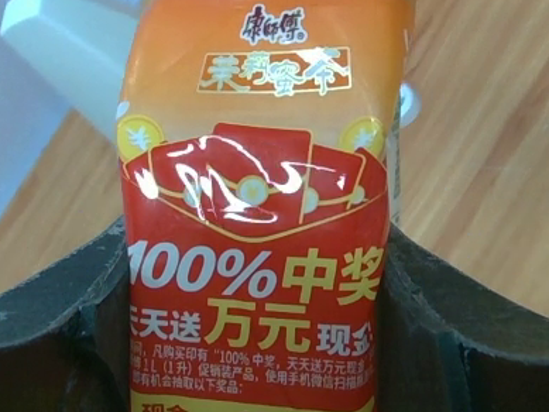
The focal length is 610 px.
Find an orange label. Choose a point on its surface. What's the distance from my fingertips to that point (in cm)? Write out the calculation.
Where the fingertips would meet: pixel (257, 200), depth ≈ 14.9 cm
Orange label: pixel (267, 58), depth ≈ 9.6 cm
Forward = object depth - fingertip depth = 9.6 - 14.9 = -5.3 cm
Right of the fingertips ≈ 0.2 cm
Down from the fingertips ≈ -2.8 cm
Total distance = √(forward² + right² + down²) = √((-5.3)² + 0.2² + (-2.8)²) = 6.0 cm
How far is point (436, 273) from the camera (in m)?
0.094
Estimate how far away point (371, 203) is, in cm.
9.5
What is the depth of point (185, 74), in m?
0.097
